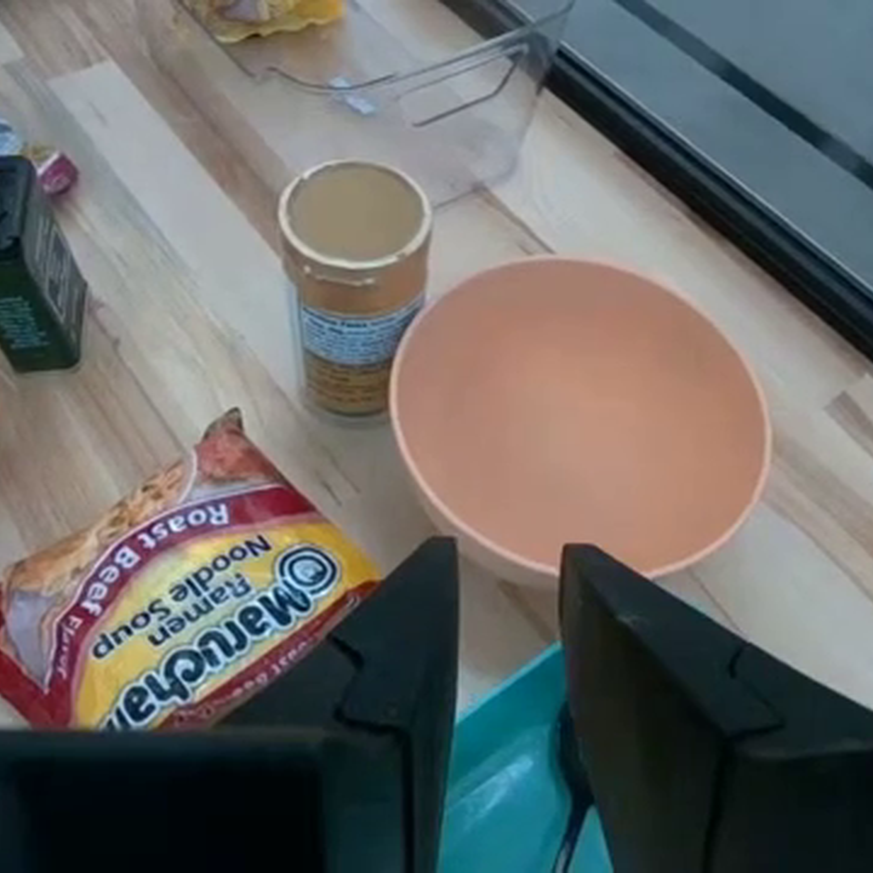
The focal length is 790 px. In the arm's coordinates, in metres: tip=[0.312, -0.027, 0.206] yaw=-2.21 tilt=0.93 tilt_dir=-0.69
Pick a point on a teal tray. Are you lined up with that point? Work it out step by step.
Teal tray: pixel (505, 803)
Going straight down, the gripper lands at: (428, 806)
Offset right in the picture ≈ 0.029 m
Offset up in the picture ≈ 0.000 m
Picture right, in the arm's axes = (cos(yaw), sin(yaw)) = (cos(-2.21), sin(-2.21)) = (-0.597, -0.803)
Picture up, in the arm's axes = (-sin(yaw), cos(yaw)) = (0.803, -0.597)
Move = offset right × picture right + offset up × picture up = 0.029 × (-0.597, -0.803) + 0.000 × (0.803, -0.597) = (-0.017, -0.023) m
Target = tip + move = (0.312, -0.027) + (-0.017, -0.023) = (0.295, -0.050) m
Length of the move = √((-0.017)² + (-0.023)²) = 0.029 m
Lined up (within 0.02 m)? 0.029 ≥ 0.02, so no
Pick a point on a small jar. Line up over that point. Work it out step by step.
Small jar: pixel (355, 214)
Going straight down, the gripper lands at: (428, 806)
Offset right in the picture ≈ -0.036 m
Offset up in the picture ≈ 0.195 m
Picture right, in the arm's axes = (cos(yaw), sin(yaw)) = (cos(-2.21), sin(-2.21)) = (-0.597, -0.803)
Picture up, in the arm's axes = (-sin(yaw), cos(yaw)) = (0.803, -0.597)
Move = offset right × picture right + offset up × picture up = -0.036 × (-0.597, -0.803) + 0.195 × (0.803, -0.597) = (0.178, -0.088) m
Target = tip + move = (0.312, -0.027) + (0.178, -0.088) = (0.490, -0.115) m
Length of the move = √(0.178² + (-0.088)²) = 0.199 m
Lined up to begin with (within 0.02 m)? 0.199 ≥ 0.02, so no
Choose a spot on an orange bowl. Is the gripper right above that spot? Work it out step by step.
Orange bowl: pixel (580, 413)
Going straight down, the gripper lands at: (428, 806)
Offset right in the picture ≈ 0.069 m
Offset up in the picture ≈ 0.167 m
Picture right, in the arm's axes = (cos(yaw), sin(yaw)) = (cos(-2.21), sin(-2.21)) = (-0.597, -0.803)
Picture up, in the arm's axes = (-sin(yaw), cos(yaw)) = (0.803, -0.597)
Move = offset right × picture right + offset up × picture up = 0.069 × (-0.597, -0.803) + 0.167 × (0.803, -0.597) = (0.093, -0.155) m
Target = tip + move = (0.312, -0.027) + (0.093, -0.155) = (0.405, -0.182) m
Length of the move = √(0.093² + (-0.155)²) = 0.181 m
Lined up (within 0.02 m)? 0.181 ≥ 0.02, so no
